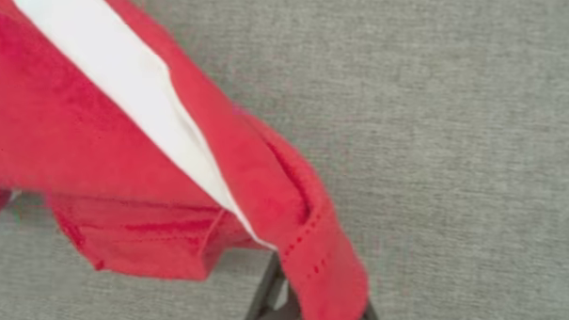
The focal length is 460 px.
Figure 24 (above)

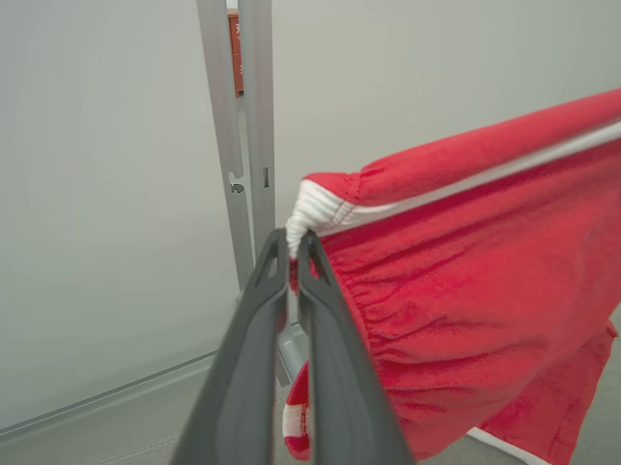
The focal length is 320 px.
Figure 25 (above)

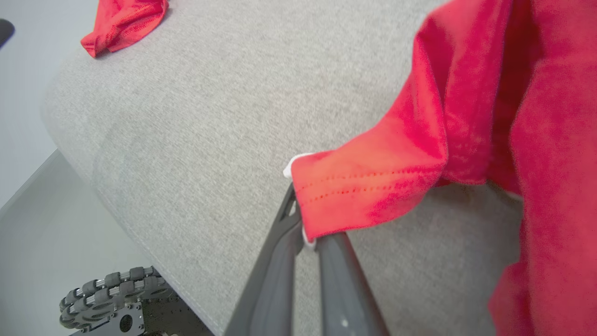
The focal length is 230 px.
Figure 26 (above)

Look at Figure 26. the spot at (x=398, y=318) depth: 120 mm.
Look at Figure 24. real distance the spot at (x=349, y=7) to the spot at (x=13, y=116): 113 mm.
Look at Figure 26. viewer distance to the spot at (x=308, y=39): 210 mm.
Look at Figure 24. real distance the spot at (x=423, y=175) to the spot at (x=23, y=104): 119 mm.
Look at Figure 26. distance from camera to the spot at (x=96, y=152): 253 mm.
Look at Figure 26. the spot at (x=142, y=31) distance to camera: 298 mm.
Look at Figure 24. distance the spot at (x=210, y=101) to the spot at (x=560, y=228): 112 mm.
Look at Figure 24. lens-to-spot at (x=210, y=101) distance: 101 mm.
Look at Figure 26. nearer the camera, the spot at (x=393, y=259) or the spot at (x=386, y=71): The spot at (x=393, y=259).
